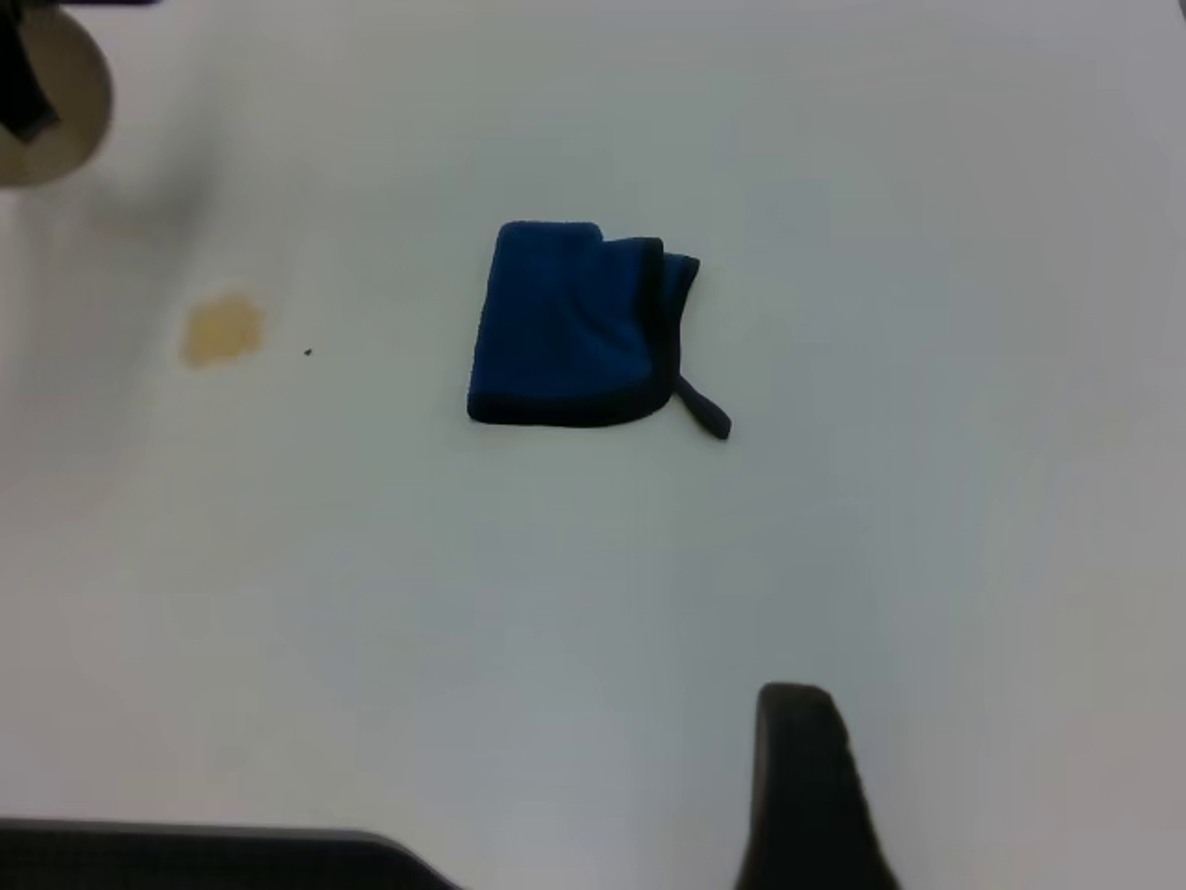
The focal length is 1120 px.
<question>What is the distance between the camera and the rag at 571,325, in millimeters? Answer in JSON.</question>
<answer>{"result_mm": 577}</answer>
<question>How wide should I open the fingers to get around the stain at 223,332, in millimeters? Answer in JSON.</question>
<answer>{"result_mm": 46}</answer>
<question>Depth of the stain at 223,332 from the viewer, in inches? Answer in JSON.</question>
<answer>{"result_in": 24}</answer>
